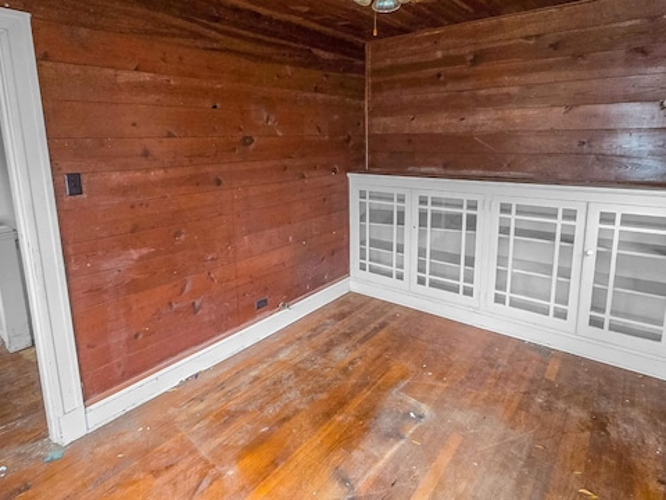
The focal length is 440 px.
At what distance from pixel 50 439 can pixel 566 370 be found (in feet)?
9.39

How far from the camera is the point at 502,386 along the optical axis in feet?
8.31

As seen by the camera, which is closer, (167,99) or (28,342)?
(167,99)

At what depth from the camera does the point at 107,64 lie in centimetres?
205

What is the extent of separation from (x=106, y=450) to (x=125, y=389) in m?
0.35

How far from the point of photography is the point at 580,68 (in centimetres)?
283

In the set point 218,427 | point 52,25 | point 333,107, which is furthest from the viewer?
point 333,107

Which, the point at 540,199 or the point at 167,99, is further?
the point at 540,199

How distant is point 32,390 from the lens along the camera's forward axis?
2.54 m

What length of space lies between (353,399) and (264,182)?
1528mm

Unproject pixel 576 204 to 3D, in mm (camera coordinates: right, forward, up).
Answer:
(1506, 2736, 280)

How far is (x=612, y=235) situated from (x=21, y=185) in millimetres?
3099

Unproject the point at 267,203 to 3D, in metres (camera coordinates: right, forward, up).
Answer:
(-0.46, 3.06, 0.33)

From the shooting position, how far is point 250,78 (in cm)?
277

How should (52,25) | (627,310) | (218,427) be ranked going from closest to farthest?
(52,25) < (218,427) < (627,310)

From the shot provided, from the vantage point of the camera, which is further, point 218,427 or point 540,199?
point 540,199

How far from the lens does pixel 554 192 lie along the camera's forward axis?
2807 millimetres

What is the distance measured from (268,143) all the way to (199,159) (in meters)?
0.60

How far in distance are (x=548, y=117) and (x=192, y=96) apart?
2.32 metres

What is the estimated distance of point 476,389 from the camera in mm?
2504

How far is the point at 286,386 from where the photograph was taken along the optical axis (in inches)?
101

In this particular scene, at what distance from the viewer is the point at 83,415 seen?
217cm

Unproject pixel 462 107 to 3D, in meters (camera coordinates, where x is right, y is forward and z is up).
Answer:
(0.99, 3.36, 1.08)
